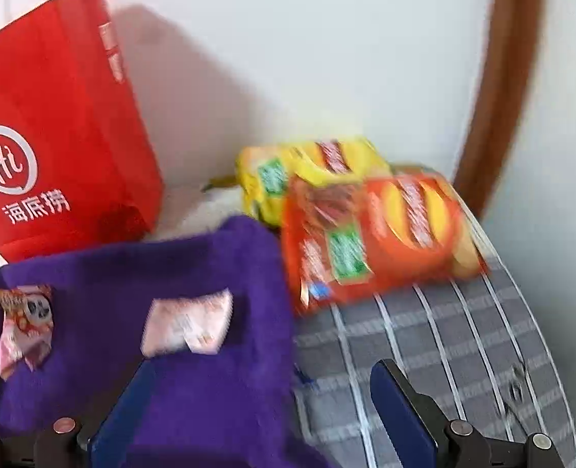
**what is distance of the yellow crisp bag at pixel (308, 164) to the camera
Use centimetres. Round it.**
32

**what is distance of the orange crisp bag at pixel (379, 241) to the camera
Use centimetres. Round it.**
25

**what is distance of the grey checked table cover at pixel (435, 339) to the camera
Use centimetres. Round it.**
24

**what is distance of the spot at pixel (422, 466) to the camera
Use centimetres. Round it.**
6

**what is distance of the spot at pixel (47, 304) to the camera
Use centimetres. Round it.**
24

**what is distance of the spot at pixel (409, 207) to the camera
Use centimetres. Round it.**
26

